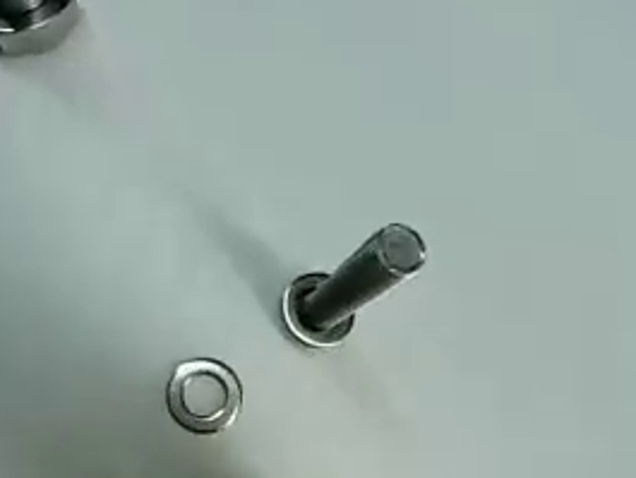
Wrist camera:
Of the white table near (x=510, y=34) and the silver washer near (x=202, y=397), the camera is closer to the silver washer.
